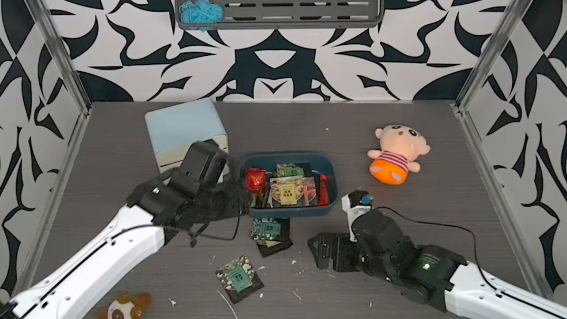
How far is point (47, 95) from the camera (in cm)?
106.5
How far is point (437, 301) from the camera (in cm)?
56.3
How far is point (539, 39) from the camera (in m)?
0.949
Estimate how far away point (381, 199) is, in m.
1.024
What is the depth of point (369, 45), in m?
1.119
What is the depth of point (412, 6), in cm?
102.0
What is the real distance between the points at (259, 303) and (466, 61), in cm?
88.4
